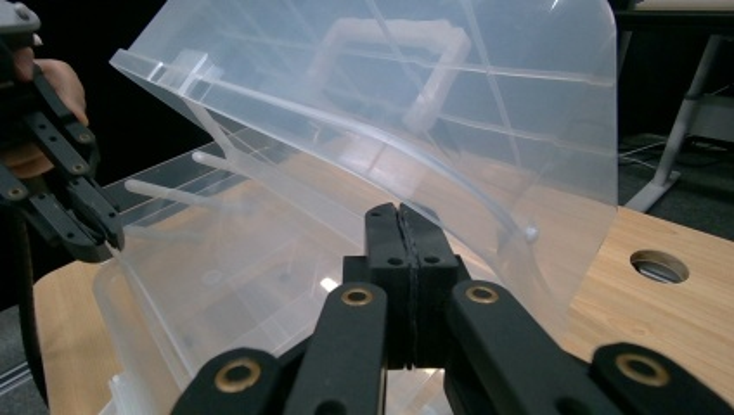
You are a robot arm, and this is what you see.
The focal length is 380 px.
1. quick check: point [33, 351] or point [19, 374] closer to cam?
point [33, 351]
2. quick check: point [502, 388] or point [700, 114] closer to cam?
point [502, 388]
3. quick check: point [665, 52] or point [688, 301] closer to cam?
point [688, 301]
